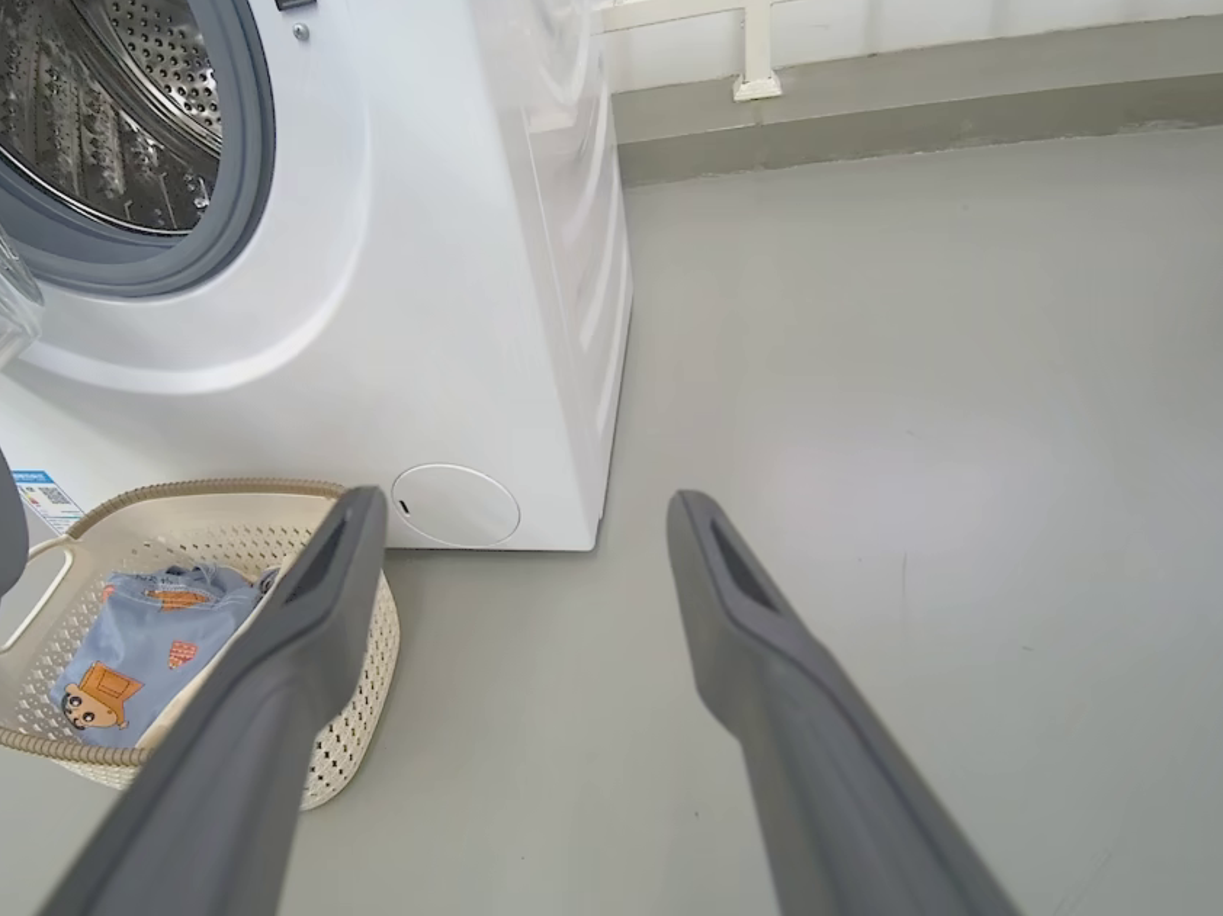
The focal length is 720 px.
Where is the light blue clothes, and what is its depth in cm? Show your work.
Location: (145, 655)
Edge pixels: (71, 725), (206, 564)
Span in the image = sqrt((206 - 71)**2 + (725 - 564)**2) = 210 px
Actual span ~ 15.4 cm
Distance = focal length * actual span / span in the image = 720 * 15.4 / 210 = 52.8 cm
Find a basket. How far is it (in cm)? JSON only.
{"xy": [218, 495], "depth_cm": 60.8}
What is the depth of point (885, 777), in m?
0.065
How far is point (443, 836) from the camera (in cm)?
48.8
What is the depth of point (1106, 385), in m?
0.647
